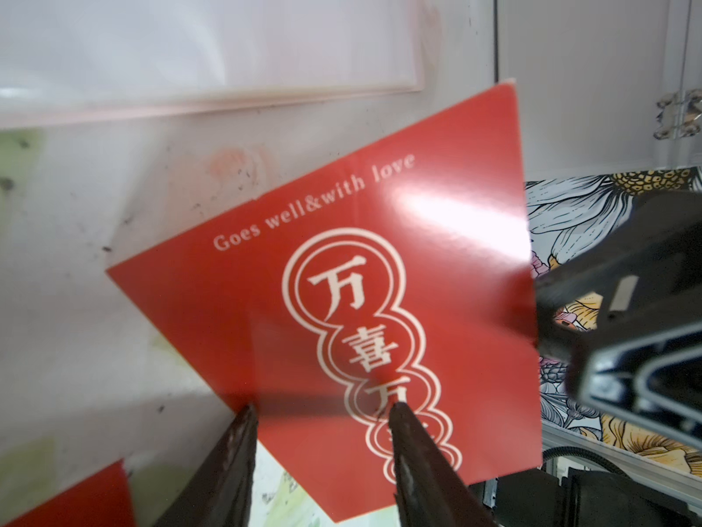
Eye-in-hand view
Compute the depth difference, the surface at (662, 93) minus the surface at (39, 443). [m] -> 0.180
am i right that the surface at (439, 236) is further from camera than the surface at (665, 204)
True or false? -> False
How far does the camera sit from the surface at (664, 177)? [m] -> 0.403
